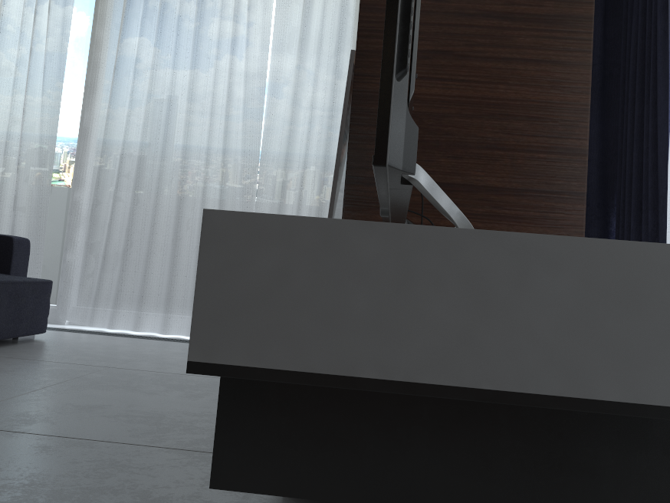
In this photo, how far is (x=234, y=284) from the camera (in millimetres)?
837

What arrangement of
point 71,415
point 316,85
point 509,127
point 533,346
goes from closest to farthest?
point 533,346 → point 71,415 → point 509,127 → point 316,85

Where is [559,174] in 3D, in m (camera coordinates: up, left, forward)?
(0.25, -0.74, 2.21)

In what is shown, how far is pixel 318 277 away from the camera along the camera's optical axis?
83 centimetres

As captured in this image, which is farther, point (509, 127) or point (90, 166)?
point (90, 166)

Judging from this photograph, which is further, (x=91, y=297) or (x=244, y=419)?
(x=91, y=297)

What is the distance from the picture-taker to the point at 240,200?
4.02m

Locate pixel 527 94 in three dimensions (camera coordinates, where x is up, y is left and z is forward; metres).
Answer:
(0.52, -0.64, 2.23)

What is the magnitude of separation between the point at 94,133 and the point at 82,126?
0.18m

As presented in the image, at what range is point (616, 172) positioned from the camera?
3.82 metres

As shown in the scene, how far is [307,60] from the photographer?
4018 millimetres

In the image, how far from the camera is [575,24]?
2222 mm

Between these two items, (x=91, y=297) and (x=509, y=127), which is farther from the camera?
(x=91, y=297)

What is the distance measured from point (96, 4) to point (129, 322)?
2048mm

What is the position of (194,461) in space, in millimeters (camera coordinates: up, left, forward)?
(-464, 312, 1548)

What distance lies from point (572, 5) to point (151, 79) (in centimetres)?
265

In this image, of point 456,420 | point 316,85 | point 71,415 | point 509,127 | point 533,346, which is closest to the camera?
point 533,346

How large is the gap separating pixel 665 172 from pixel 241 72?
2.43 m

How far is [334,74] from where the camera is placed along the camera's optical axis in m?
3.96

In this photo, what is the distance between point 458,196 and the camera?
223 cm

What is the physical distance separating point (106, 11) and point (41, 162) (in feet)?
3.34

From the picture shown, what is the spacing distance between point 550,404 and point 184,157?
349 centimetres

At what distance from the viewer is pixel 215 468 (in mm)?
1007
